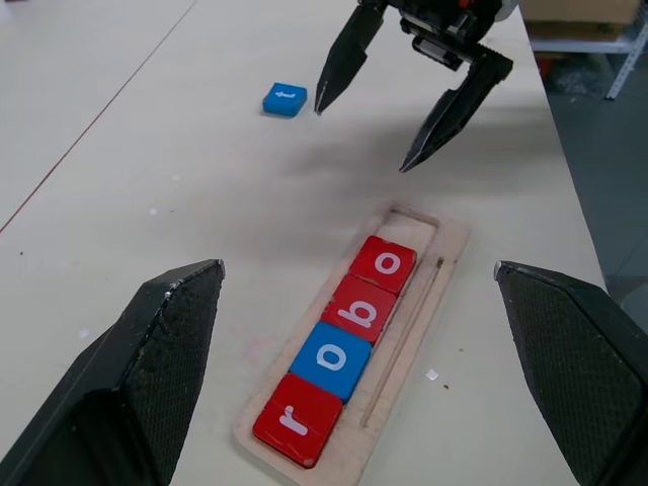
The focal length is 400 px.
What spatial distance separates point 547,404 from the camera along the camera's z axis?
80mm

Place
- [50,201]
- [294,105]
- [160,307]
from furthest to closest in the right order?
1. [294,105]
2. [50,201]
3. [160,307]

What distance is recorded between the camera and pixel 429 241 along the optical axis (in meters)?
0.234

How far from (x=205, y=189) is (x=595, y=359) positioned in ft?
0.794

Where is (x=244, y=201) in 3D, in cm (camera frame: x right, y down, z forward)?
(-5.2, -2.9, 25.8)

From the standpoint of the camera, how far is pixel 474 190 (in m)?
0.258

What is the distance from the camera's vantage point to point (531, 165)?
0.271 metres

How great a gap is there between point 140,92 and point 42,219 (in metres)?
0.149

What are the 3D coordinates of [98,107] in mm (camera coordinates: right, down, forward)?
(-189, -116, 328)

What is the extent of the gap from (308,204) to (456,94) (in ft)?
0.351

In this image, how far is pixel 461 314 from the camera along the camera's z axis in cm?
20.5

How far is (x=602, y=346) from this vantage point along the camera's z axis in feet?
0.210

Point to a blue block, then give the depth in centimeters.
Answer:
(285,97), 31.8 centimeters

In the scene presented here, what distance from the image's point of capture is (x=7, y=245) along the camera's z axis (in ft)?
0.779

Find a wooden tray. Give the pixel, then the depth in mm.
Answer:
(437, 252), 229 mm

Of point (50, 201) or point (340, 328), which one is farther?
point (50, 201)

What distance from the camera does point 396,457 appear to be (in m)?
0.164

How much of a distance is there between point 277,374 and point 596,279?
178 mm
